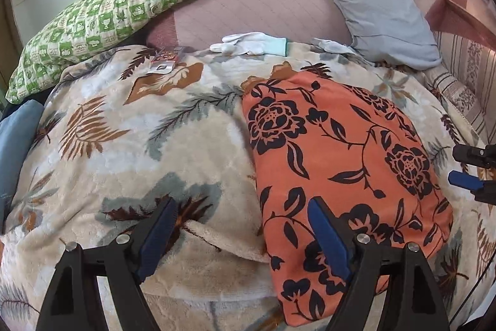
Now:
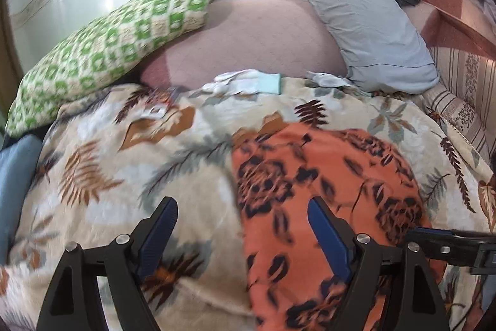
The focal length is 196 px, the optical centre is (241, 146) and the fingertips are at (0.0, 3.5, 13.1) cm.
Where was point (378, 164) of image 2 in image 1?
[383, 117]
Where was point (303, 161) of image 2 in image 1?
[312, 104]
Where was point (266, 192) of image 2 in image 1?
[278, 128]
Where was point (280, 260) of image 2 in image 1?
[296, 193]
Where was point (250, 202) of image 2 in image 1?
[263, 137]
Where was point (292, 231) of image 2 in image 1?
[307, 165]
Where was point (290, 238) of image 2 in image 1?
[305, 171]
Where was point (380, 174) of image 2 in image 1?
[386, 124]
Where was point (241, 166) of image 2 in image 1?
[252, 109]
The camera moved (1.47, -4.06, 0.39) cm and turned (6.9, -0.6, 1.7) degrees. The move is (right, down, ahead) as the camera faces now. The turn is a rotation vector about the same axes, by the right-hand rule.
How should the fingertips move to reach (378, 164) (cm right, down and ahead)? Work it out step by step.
Match in image 1: (383, 117)
Lens distortion: too large to triangulate
Depth by eye ≈ 20.0 cm
Right of the camera ≈ 17.2 cm
Down from the camera ≈ 2.2 cm
Offset = (right, down, depth) - fingertips = (17.2, 2.2, 20.0) - (0.0, 3.5, 13.1) = (17.2, -1.3, 6.9) cm
Between the fingers? no
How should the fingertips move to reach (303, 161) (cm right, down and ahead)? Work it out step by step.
Match in image 1: (312, 104)
Lens distortion: too large to triangulate
Depth by eye ≈ 20.6 cm
Right of the camera ≈ 6.8 cm
Down from the camera ≈ 1.7 cm
Offset = (right, down, depth) - fingertips = (6.8, 1.7, 20.6) - (0.0, 3.5, 13.1) = (6.8, -1.8, 7.5) cm
Between the fingers? no
